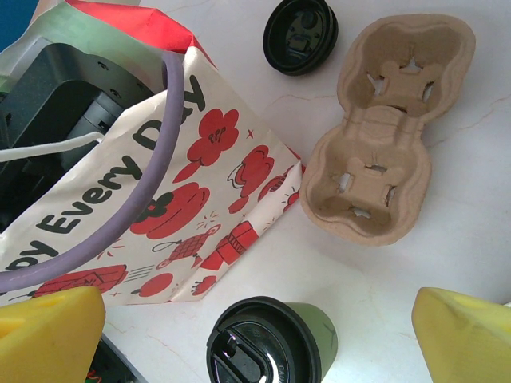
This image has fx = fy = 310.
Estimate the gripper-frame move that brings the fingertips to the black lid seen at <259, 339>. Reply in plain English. Move 0.2 centimeters right, 11.6 centimeters down and 7.8 centimeters forward.
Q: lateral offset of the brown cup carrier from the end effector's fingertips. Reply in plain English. Close to 11.2 centimeters right.
